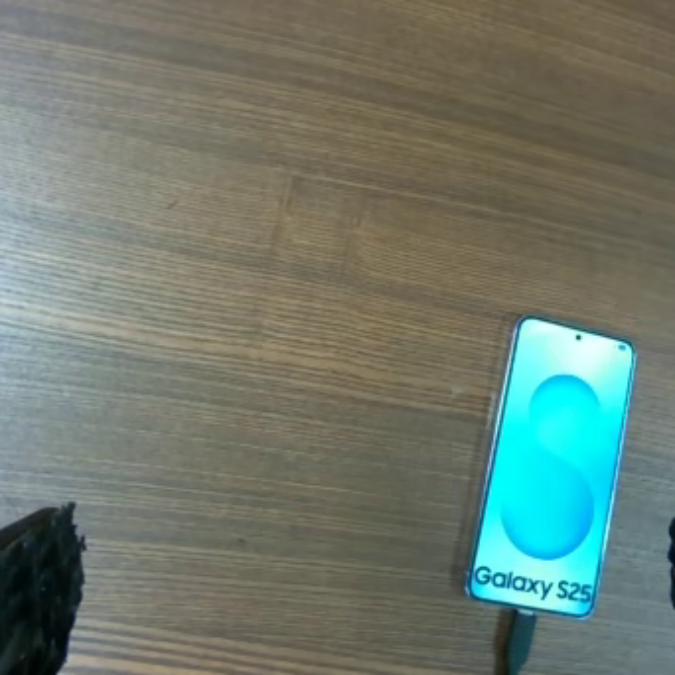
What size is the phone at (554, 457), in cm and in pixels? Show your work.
Physical span ≈ 14.5 cm
Edge pixels: (528, 608), (578, 328)
Span in the image = √((578 − 528)² + (608 − 328)²) = 284 px
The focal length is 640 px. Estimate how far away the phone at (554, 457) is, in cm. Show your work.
Distance = focal length × physical span ÷ span in the image = 640 × 14.5 ÷ 284 = 32.7 cm
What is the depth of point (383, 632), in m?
0.310
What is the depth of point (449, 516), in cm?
32.3
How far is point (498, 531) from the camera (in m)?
0.321
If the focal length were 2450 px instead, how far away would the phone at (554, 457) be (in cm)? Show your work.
Distance = focal length × physical span ÷ span in the image = 2450 × 14.5 ÷ 284 = 125.1 cm
